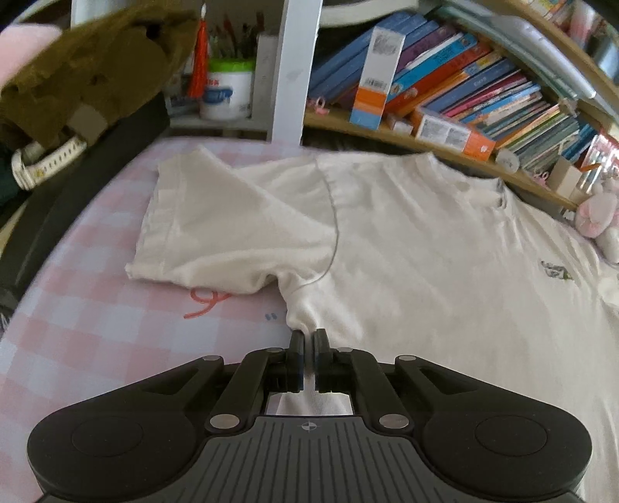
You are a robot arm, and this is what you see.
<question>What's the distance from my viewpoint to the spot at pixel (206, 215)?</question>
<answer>The estimated depth of the spot at pixel (206, 215) from the camera is 0.235 m.</answer>
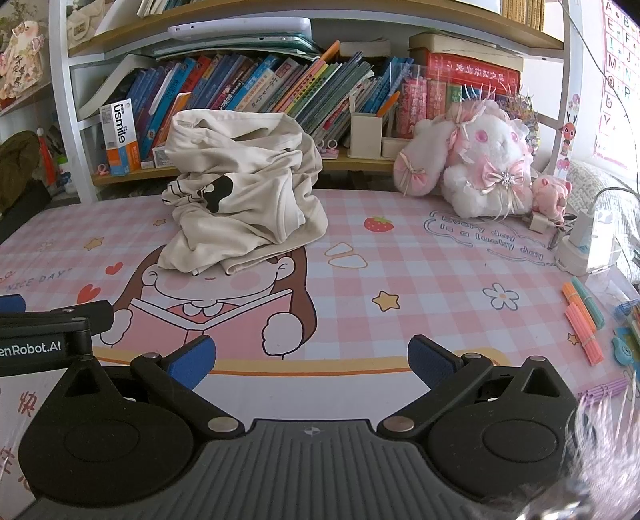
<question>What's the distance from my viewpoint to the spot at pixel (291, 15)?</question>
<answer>The estimated depth of the spot at pixel (291, 15) from the camera is 0.374 m.</answer>
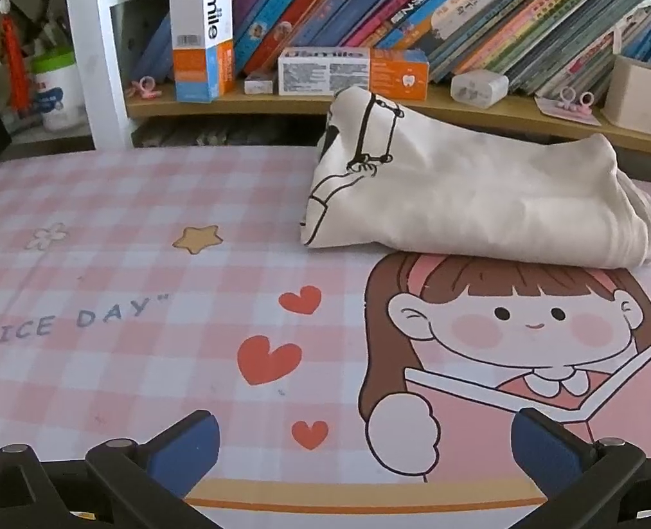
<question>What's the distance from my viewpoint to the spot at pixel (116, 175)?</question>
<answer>The estimated depth of the spot at pixel (116, 175) from the camera is 0.425 m.</answer>
